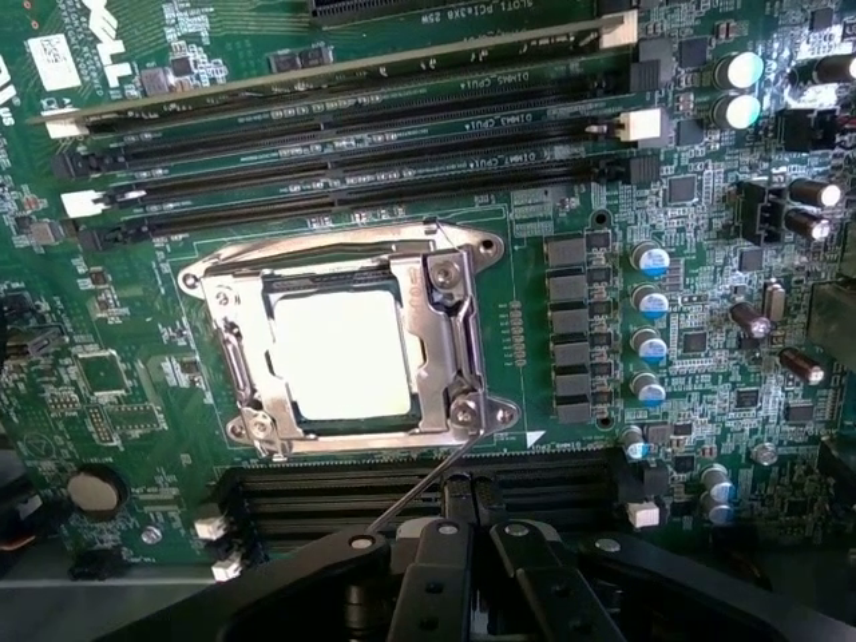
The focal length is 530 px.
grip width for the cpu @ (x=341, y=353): 44 millimetres.
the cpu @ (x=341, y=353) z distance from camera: 165 millimetres.
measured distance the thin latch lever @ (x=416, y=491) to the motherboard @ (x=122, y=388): 113 millimetres.
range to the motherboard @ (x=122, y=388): 190 millimetres.
